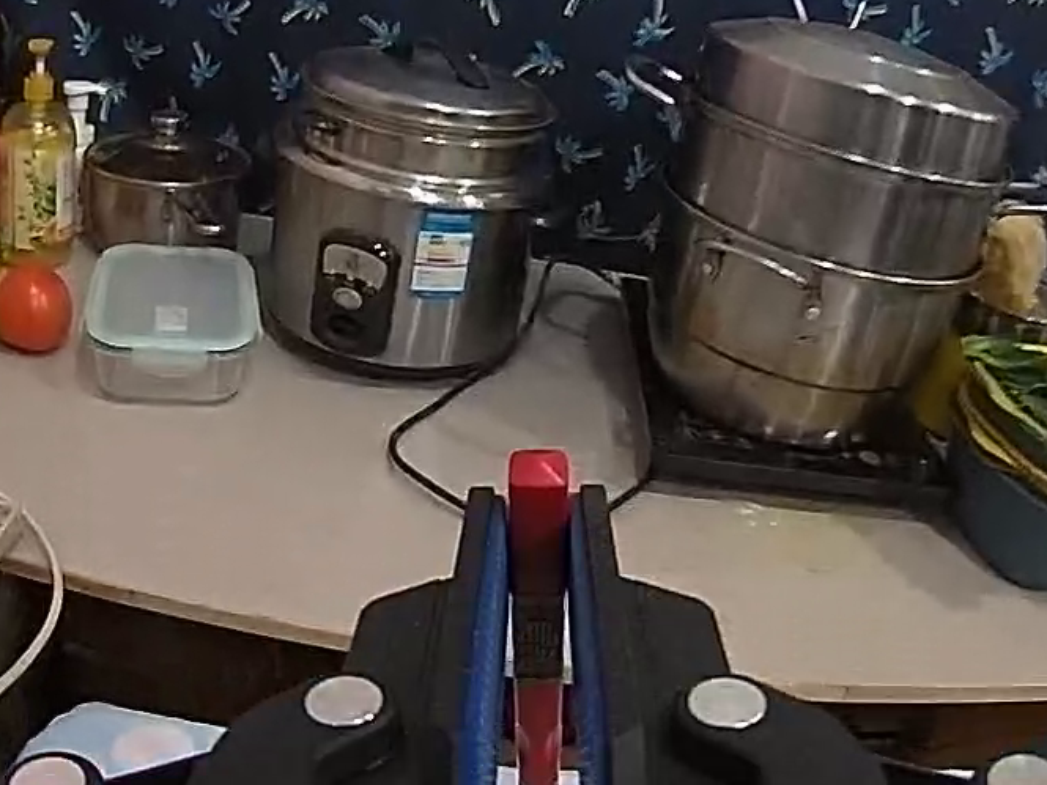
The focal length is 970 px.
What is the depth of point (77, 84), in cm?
98.5
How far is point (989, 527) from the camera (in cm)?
72.3
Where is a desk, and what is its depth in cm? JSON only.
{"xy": [284, 501], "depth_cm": 66.4}
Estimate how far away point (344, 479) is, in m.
0.71
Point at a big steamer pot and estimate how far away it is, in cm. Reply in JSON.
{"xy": [827, 225], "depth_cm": 70.3}
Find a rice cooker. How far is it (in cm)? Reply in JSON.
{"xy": [413, 233], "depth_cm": 78.3}
